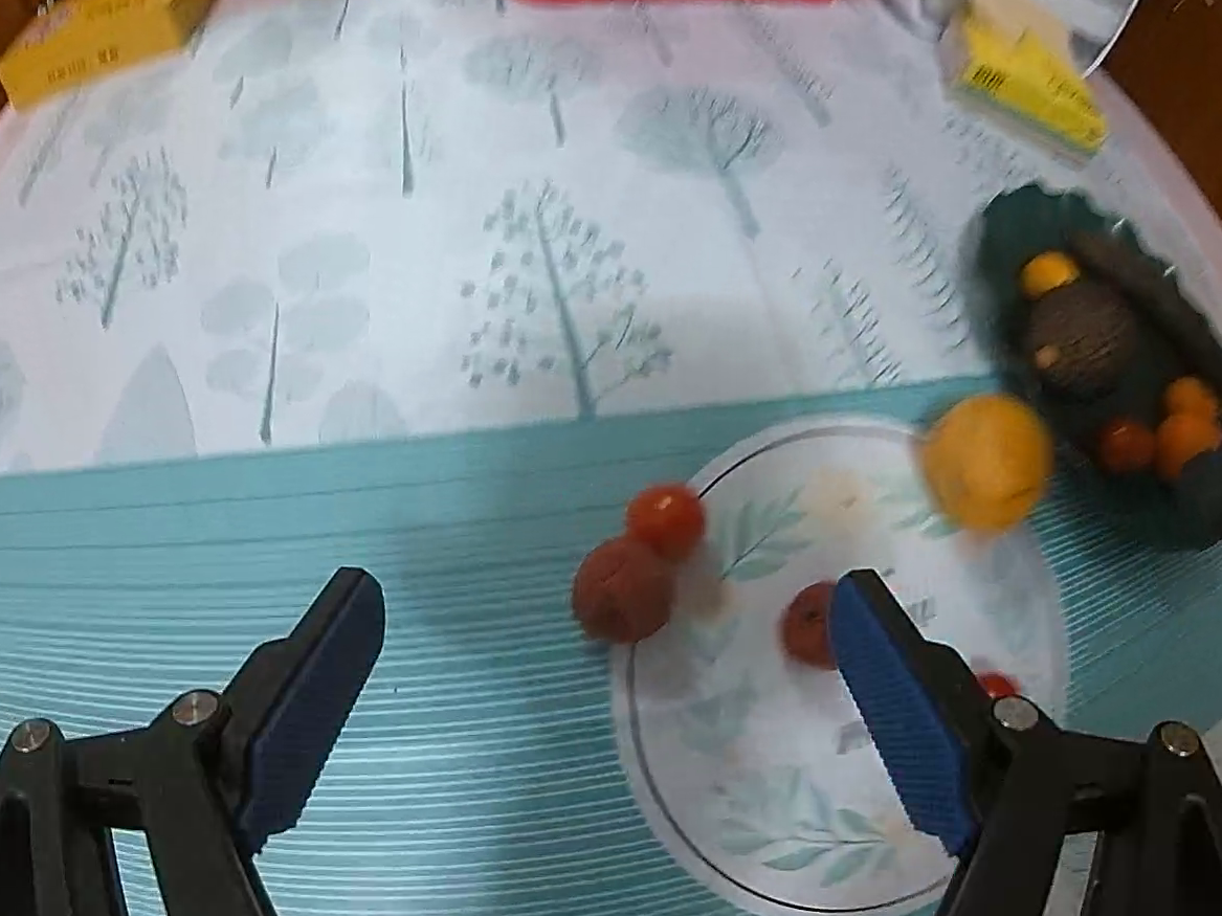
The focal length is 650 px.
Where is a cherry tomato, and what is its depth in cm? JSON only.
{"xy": [663, 517], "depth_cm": 20.3}
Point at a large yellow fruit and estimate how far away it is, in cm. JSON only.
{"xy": [989, 460], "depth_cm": 20.4}
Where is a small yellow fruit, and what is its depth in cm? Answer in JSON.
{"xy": [1047, 271], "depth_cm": 27.2}
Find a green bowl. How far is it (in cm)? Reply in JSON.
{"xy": [1029, 219], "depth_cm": 31.2}
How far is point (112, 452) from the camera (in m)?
0.21
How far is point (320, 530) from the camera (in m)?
0.21
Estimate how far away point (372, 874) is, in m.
0.16
